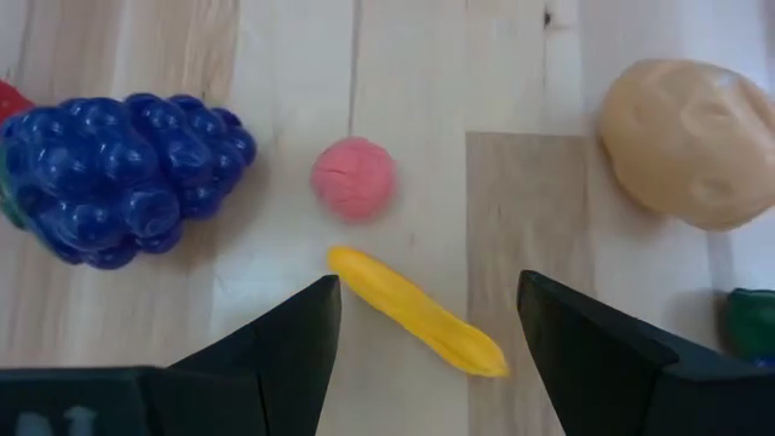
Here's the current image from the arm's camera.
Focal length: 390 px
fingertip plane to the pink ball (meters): 0.023
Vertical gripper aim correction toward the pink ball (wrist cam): up
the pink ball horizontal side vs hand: left
